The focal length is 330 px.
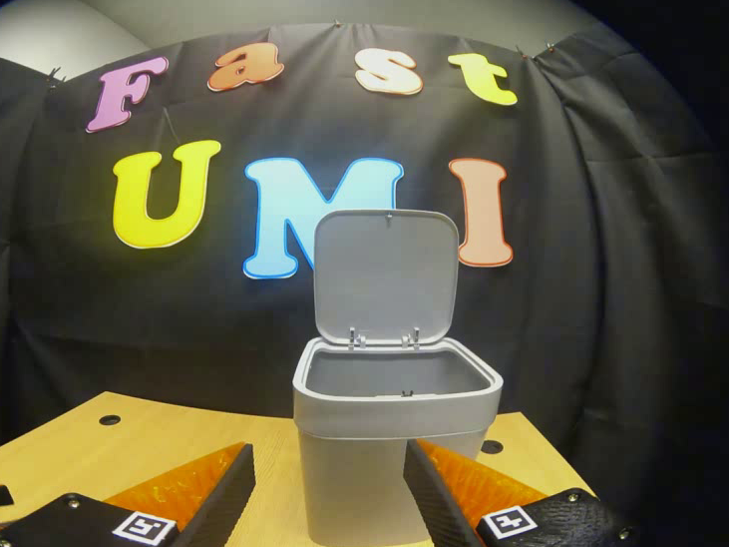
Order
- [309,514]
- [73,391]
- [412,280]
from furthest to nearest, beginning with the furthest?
1. [73,391]
2. [412,280]
3. [309,514]

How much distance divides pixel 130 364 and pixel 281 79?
87.8 centimetres

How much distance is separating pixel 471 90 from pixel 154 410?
3.982ft

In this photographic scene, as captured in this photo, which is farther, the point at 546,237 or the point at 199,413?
the point at 546,237

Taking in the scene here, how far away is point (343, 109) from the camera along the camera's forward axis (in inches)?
25.83

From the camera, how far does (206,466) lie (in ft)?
0.313

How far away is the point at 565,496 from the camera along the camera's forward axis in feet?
0.201

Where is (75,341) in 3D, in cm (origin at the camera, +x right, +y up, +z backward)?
(-74.3, -17.2, -54.7)

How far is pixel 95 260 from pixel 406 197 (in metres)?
0.750

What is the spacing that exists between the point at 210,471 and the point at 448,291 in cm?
37.8

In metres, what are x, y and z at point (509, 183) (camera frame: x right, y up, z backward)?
(0.355, 0.257, -0.695)

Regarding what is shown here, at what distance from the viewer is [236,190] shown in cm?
61.9

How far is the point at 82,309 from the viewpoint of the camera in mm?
554

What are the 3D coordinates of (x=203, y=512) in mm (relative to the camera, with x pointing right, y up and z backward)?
(-49, -84, -63)

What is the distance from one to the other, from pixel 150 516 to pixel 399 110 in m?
0.830

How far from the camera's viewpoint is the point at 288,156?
0.637 metres

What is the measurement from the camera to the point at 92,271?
1.840 feet

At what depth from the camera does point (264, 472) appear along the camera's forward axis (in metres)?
0.414

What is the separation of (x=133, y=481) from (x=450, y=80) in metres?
1.221

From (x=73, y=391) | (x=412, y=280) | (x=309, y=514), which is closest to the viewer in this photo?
(x=309, y=514)

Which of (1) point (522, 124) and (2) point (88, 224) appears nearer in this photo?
(2) point (88, 224)

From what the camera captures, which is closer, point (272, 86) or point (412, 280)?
point (412, 280)

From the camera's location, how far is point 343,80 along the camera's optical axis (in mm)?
659
